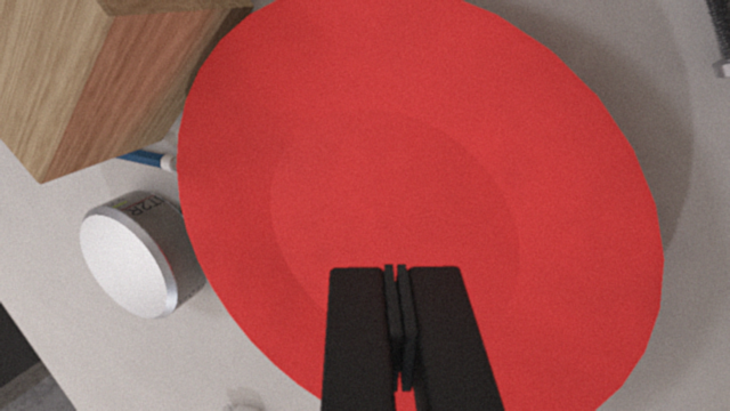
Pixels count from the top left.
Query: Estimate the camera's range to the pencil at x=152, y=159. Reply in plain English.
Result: The estimated depth of the pencil at x=152, y=159 from the camera is 265 millimetres.
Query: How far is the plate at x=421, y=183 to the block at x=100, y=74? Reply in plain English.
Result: The distance from the plate at x=421, y=183 to the block at x=100, y=74 is 135 millimetres.
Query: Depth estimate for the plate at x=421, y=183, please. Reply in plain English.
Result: From the lens, the plate at x=421, y=183 is about 197 millimetres away.
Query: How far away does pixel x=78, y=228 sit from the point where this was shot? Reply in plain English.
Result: The distance between the camera and pixel x=78, y=228 comes out to 358 millimetres.
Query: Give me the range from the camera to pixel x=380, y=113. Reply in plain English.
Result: The distance from the camera to pixel x=380, y=113 is 192 millimetres.
